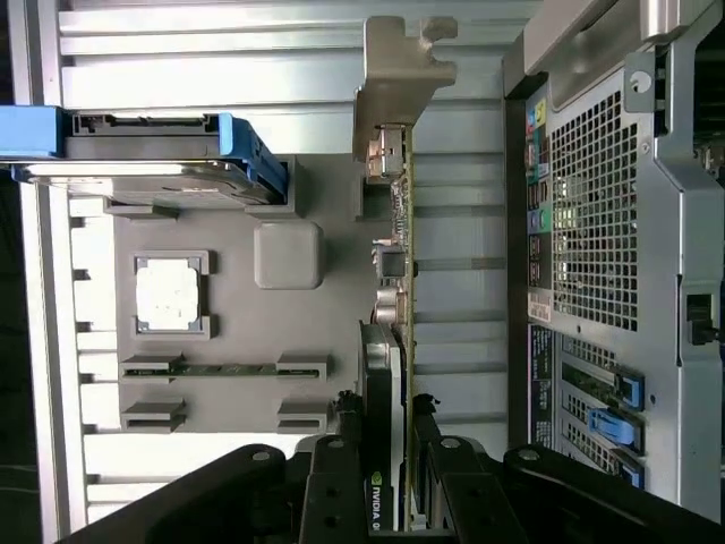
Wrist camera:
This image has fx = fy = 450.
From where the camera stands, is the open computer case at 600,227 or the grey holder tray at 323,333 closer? The open computer case
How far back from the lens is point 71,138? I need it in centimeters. Approximately 18.0 centimeters
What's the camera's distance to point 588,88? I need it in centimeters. Approximately 23.2 centimeters
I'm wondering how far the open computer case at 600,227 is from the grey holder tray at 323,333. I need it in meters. Approximately 0.197 meters
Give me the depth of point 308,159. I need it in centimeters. Approximately 32.8 centimeters
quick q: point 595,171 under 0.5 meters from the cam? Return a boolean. True
